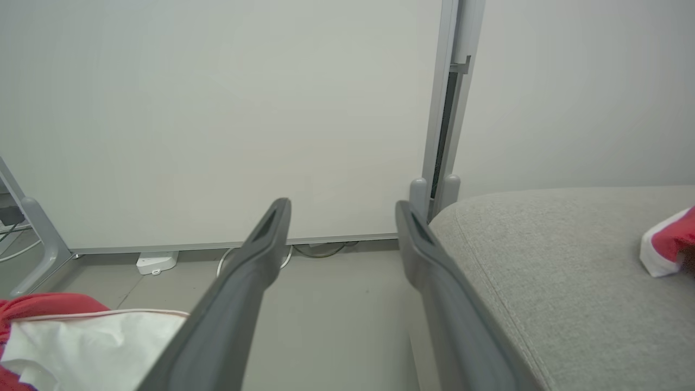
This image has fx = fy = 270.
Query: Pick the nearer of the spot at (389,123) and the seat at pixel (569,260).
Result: the seat at pixel (569,260)
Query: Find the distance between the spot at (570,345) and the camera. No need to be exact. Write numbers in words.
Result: eighteen centimetres
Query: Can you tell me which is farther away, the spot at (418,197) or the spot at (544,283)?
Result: the spot at (418,197)
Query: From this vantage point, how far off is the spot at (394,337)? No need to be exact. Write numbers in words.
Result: fifty-five centimetres
